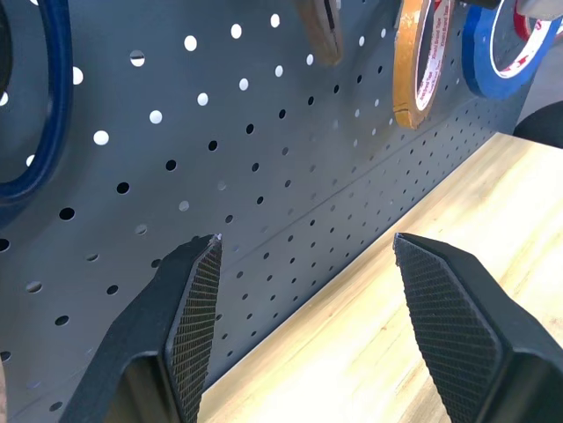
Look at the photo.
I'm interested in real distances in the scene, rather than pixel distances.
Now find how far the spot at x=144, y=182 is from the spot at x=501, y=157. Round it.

47 cm

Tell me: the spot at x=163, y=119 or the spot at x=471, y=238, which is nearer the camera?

the spot at x=163, y=119

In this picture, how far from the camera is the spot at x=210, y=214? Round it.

18 cm

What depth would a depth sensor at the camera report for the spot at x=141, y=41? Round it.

12 cm

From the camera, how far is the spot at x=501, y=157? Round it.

45 cm

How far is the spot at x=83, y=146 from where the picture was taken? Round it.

12 cm

